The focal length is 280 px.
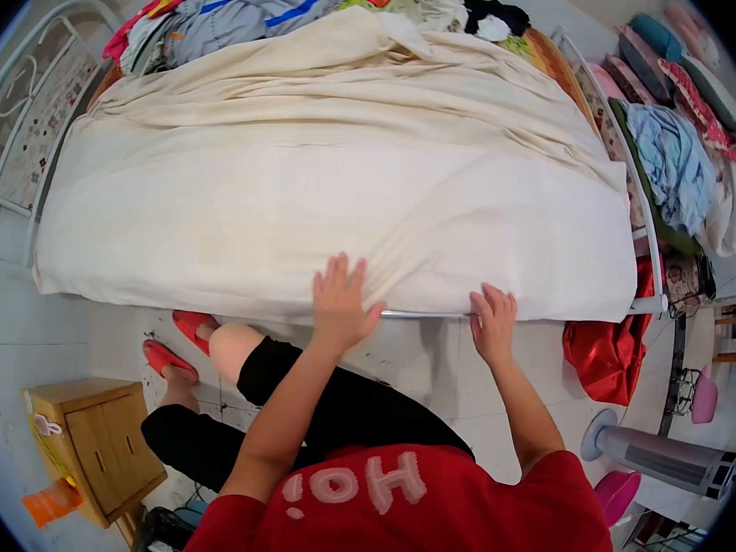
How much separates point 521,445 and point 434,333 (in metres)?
0.55

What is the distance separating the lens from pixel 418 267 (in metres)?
0.50

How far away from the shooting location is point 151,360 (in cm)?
72.4

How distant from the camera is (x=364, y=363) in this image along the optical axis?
0.87 metres

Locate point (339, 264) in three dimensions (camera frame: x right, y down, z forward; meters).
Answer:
(-0.050, -0.021, 0.494)

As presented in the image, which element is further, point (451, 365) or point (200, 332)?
point (451, 365)

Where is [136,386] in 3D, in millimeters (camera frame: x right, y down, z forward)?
(-867, 418, 735)

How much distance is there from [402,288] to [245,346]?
290 mm

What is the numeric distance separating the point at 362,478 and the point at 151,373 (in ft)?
3.24

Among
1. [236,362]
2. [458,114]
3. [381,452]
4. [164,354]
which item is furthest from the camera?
[164,354]

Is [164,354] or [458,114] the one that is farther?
[164,354]

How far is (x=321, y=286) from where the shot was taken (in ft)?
1.58

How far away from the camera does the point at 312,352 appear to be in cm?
41.0

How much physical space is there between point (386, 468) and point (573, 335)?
1023 millimetres

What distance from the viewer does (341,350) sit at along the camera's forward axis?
0.42 meters

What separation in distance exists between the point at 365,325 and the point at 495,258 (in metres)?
0.29

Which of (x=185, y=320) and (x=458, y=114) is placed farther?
(x=185, y=320)

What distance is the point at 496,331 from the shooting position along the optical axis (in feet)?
1.55

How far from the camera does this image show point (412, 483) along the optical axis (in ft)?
0.72

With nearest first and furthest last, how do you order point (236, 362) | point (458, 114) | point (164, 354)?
point (236, 362), point (458, 114), point (164, 354)

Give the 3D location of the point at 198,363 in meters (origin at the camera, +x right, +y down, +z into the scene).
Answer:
(-0.582, 0.302, 0.814)

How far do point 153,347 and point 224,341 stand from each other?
1.905 feet

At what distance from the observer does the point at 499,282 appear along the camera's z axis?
1.699ft
